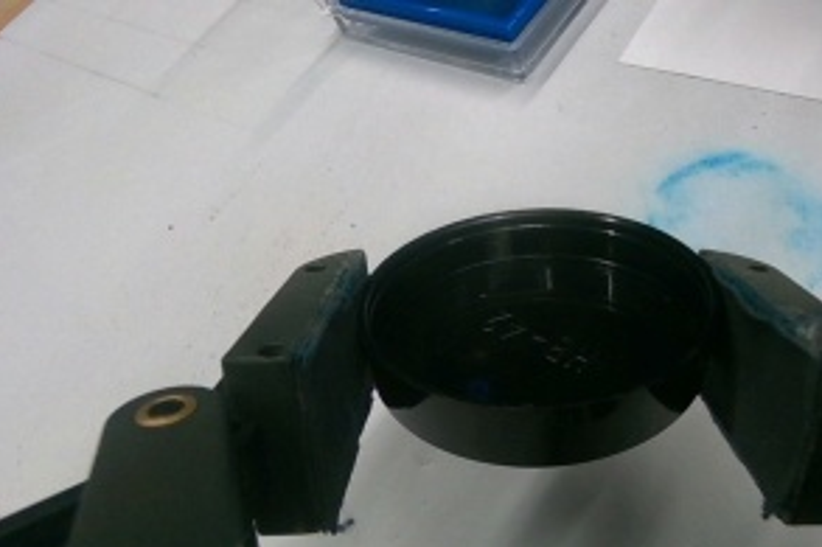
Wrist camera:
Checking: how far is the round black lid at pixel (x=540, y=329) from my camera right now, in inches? 3.8
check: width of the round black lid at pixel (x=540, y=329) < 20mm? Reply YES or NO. NO
